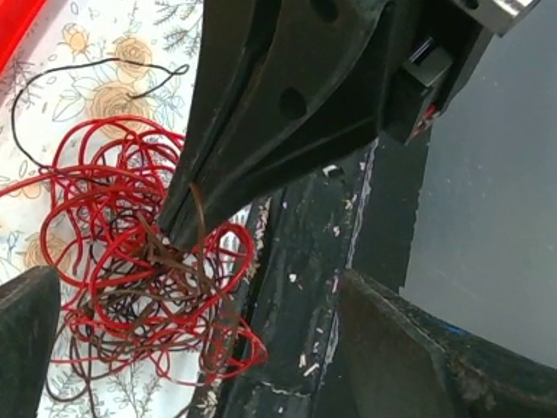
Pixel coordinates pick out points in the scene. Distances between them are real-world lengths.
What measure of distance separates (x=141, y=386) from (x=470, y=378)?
0.937ft

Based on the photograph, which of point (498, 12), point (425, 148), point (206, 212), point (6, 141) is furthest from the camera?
point (425, 148)

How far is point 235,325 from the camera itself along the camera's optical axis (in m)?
0.38

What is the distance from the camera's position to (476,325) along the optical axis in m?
0.49

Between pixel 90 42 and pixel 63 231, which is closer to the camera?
pixel 63 231

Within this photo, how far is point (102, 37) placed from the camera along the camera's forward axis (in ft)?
1.20

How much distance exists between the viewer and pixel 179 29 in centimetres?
39.8

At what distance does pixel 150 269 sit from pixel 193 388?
8.3 centimetres

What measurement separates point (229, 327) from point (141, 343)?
6.7 centimetres

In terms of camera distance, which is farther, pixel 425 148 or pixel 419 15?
pixel 425 148

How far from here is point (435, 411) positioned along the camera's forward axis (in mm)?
91

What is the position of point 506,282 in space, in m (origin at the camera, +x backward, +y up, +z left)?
(-0.519, -0.063, -0.196)

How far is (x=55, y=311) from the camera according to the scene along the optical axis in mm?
145

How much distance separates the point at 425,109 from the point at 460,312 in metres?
0.35

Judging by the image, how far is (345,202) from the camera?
447mm

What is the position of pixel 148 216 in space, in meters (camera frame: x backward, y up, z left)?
(-0.339, -0.005, 0.079)

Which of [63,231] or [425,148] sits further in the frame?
[425,148]

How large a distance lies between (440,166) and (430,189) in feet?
0.09

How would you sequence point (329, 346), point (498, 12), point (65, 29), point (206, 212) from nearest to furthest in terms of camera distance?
point (498, 12)
point (206, 212)
point (65, 29)
point (329, 346)

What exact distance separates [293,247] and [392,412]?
30.6cm

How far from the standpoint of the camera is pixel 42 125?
0.33m

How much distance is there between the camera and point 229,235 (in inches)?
15.10

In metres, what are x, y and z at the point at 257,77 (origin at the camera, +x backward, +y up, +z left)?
(-0.149, 0.034, 0.006)
